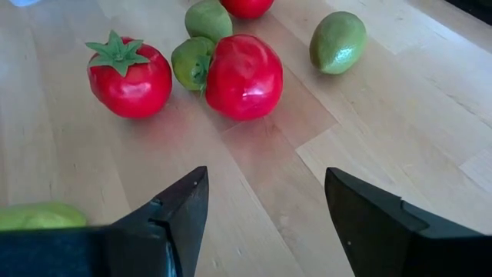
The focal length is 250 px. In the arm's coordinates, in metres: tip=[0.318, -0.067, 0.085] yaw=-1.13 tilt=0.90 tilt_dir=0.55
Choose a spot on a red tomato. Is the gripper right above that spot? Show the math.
Red tomato: at (244, 77)
Where the gripper would land: (277, 224)
Error right in the image ≈ -0.016 m
Error up in the image ≈ 0.094 m
Image right, in the arm's axes = (cos(yaw), sin(yaw)) = (cos(-1.13), sin(-1.13)) = (0.427, -0.904)
Image up, in the arm's axes = (-sin(yaw), cos(yaw)) = (0.904, 0.427)
Move = error right * image right + error up * image up = -0.016 * (0.427, -0.904) + 0.094 * (0.904, 0.427) = (0.078, 0.055) m
Target = tip + move = (0.318, -0.067) + (0.078, 0.055) = (0.396, -0.012) m
Distance to move = sqrt(0.078^2 + 0.055^2) = 0.095 m
Lined up (within 0.02 m)? 0.095 >= 0.02, so no
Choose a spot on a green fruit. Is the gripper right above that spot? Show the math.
Green fruit: at (337, 45)
Where the gripper would land: (277, 224)
Error right in the image ≈ 0.062 m
Error up in the image ≈ 0.140 m
Image right, in the arm's axes = (cos(yaw), sin(yaw)) = (cos(-1.13), sin(-1.13)) = (0.427, -0.904)
Image up, in the arm's axes = (-sin(yaw), cos(yaw)) = (0.904, 0.427)
Move = error right * image right + error up * image up = 0.062 * (0.427, -0.904) + 0.140 * (0.904, 0.427) = (0.153, 0.004) m
Target = tip + move = (0.318, -0.067) + (0.153, 0.004) = (0.471, -0.063) m
Distance to move = sqrt(0.153^2 + 0.004^2) = 0.153 m
Lined up (within 0.02 m)? 0.153 >= 0.02, so no
